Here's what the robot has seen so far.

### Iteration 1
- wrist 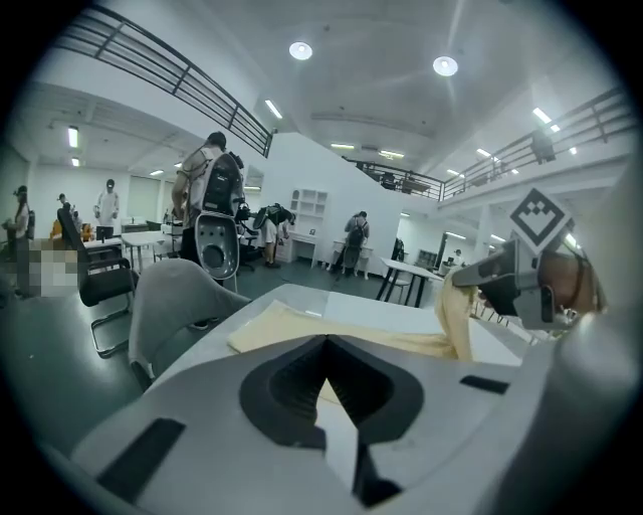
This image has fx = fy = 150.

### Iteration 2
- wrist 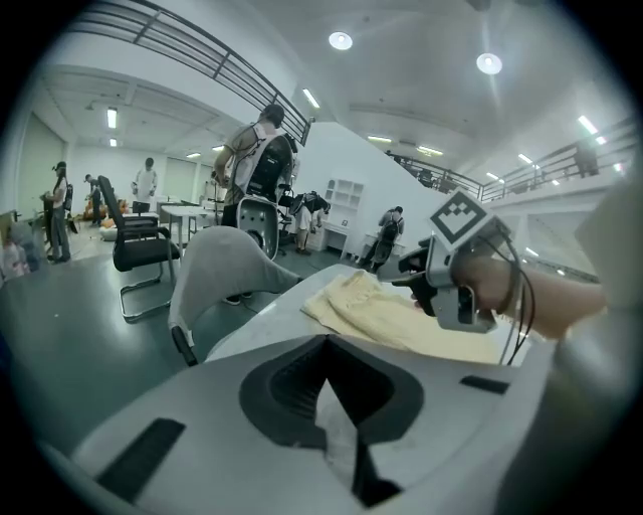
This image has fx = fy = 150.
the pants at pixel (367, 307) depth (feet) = 1.1
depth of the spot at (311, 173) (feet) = 13.6
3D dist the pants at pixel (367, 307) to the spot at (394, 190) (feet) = 13.2
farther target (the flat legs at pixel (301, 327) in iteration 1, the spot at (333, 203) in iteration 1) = spot at (333, 203) in iteration 1
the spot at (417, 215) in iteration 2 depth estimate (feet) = 11.2
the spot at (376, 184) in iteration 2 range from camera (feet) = 11.8
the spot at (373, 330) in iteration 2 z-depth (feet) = 0.9
